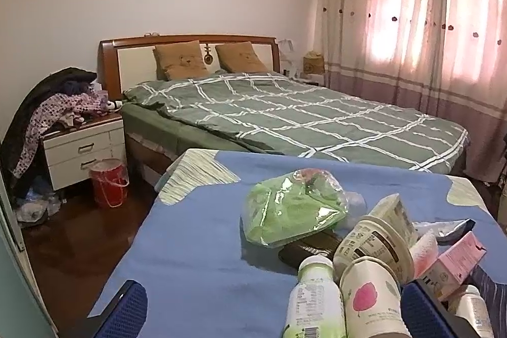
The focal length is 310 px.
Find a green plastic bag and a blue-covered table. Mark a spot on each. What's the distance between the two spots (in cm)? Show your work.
Green plastic bag: pixel (292, 210), depth ≈ 39.9 cm
Blue-covered table: pixel (191, 301), depth ≈ 31.1 cm
Offset across the image ≈ 14.7 cm
Depth offset = 39.9 - 31.1 = 8.8 cm
Straight-line distance = sqrt(offset across the image^2 + depth offset^2) = sqrt(14.7^2 + 8.8^2) = 17.1 cm
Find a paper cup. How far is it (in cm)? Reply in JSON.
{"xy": [373, 322], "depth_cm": 21.9}
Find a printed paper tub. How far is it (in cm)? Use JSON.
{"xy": [378, 243], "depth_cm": 30.2}
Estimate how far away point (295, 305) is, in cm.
26.1
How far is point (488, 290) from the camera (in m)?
0.33
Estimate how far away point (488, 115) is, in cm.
239.4
